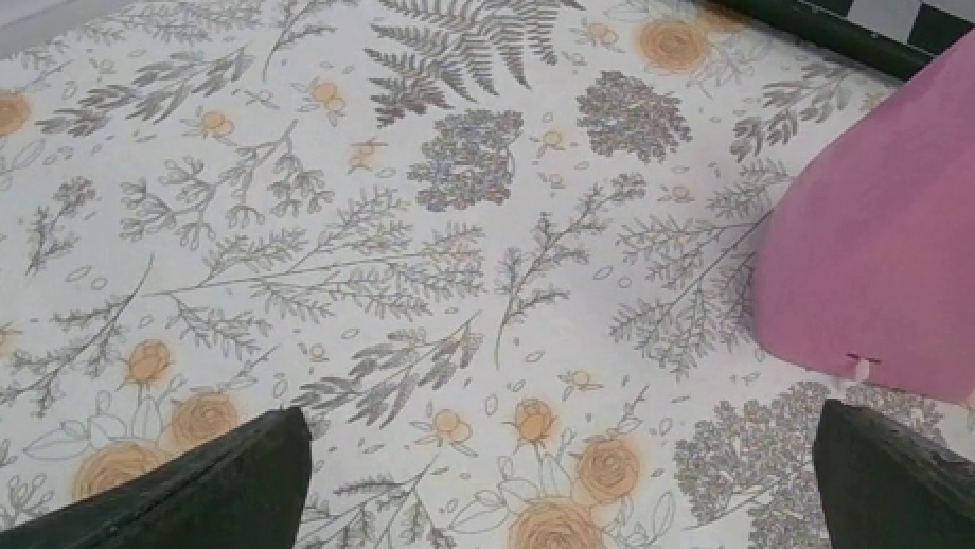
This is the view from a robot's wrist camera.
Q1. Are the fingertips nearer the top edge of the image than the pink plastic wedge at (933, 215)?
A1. no

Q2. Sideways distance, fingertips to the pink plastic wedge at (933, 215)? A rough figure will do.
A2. 5 inches to the right

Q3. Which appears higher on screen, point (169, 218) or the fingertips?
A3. point (169, 218)

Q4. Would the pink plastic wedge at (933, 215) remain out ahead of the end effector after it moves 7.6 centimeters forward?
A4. yes

